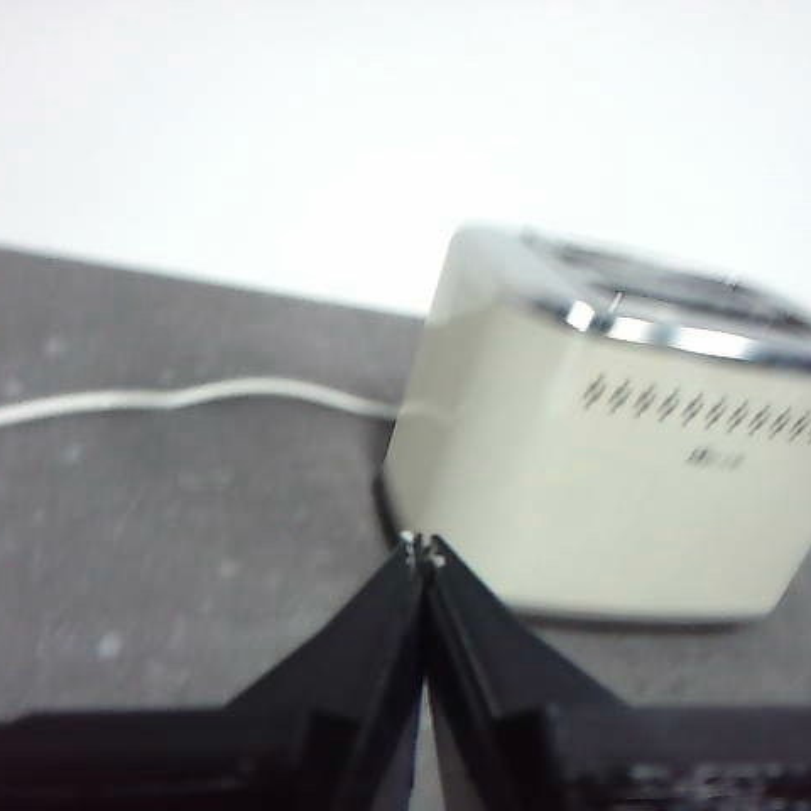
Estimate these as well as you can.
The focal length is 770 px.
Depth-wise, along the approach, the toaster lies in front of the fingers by 22 centimetres.
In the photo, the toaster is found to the right of the gripper.
